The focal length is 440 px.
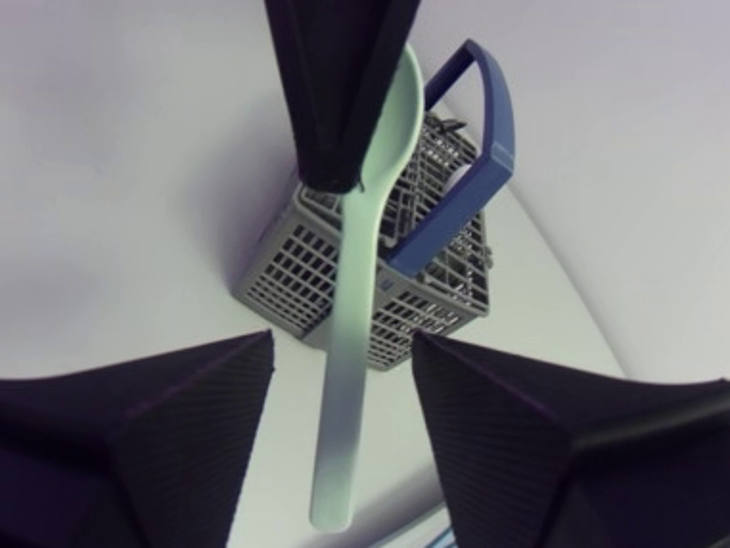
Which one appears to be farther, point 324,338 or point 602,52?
point 602,52

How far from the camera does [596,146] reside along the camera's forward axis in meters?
0.606

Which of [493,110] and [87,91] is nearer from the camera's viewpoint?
[493,110]

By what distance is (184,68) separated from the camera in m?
0.423

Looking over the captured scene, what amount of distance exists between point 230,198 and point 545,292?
45.4cm

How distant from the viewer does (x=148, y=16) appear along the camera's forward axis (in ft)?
1.431

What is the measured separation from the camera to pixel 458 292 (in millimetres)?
278

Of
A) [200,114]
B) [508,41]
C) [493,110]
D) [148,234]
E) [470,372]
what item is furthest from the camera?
[508,41]

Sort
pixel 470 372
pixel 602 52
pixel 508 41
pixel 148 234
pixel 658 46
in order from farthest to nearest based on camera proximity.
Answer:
pixel 508 41
pixel 602 52
pixel 658 46
pixel 148 234
pixel 470 372

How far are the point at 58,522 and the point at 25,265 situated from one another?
0.276 metres

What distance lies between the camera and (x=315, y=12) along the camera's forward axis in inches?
3.07

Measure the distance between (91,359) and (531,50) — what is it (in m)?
0.754

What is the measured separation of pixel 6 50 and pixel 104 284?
295mm

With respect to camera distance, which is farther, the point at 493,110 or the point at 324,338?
the point at 324,338

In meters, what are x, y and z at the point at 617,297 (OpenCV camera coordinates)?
(0.416, 0.049, 0.632)

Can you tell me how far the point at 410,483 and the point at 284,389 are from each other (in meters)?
0.127

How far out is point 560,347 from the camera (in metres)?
0.546

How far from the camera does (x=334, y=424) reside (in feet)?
0.391

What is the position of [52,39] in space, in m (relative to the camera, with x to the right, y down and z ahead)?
(-0.338, -0.244, 0.329)

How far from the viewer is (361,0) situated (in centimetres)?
7.7

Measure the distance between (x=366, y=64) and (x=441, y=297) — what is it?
0.201 meters

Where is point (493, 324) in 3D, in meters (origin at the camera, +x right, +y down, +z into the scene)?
(0.148, 0.061, 0.488)

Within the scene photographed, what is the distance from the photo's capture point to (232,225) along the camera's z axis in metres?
0.357
